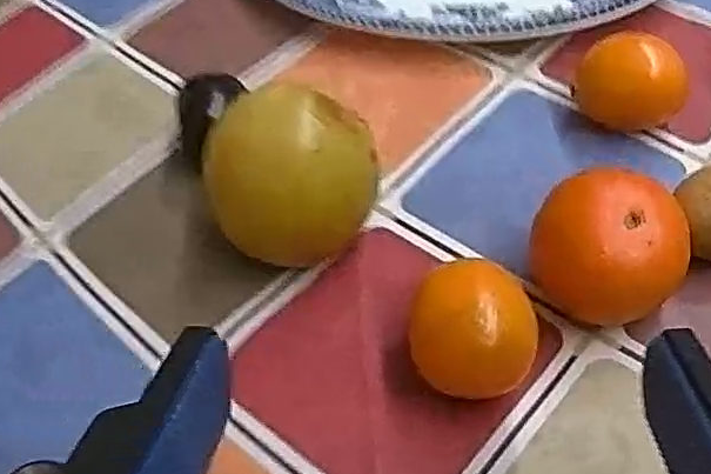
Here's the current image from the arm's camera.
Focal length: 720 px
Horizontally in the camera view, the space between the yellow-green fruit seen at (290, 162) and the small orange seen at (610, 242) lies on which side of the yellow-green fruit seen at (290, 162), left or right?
right
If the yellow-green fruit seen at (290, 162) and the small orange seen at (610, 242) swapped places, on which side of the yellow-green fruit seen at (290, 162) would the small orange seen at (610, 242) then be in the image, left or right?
left
